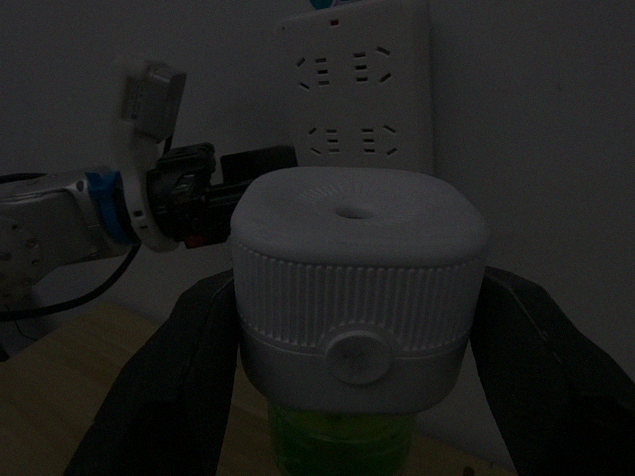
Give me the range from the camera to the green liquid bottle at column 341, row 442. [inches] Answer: The image puts the green liquid bottle at column 341, row 442 at a depth of 4 in.
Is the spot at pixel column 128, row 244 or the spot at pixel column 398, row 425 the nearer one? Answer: Comparing the spot at pixel column 128, row 244 and the spot at pixel column 398, row 425, the smaller distance from the camera belongs to the spot at pixel column 398, row 425.
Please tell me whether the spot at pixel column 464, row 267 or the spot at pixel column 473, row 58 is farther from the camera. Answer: Out of the spot at pixel column 464, row 267 and the spot at pixel column 473, row 58, the one further from the camera is the spot at pixel column 473, row 58.
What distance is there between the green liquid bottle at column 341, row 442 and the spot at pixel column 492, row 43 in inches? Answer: The vector from the green liquid bottle at column 341, row 442 to the spot at pixel column 492, row 43 has a length of 8 in.
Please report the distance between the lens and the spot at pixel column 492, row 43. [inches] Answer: Seen from the camera, the spot at pixel column 492, row 43 lies at a depth of 8 in.
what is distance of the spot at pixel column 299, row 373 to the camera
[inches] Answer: The depth of the spot at pixel column 299, row 373 is 3 in.
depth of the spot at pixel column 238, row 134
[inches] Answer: Measured from the camera, the spot at pixel column 238, row 134 is 12 in away.
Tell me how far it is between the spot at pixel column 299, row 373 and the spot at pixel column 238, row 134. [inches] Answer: The straight-line distance between the spot at pixel column 299, row 373 and the spot at pixel column 238, row 134 is 10 in.
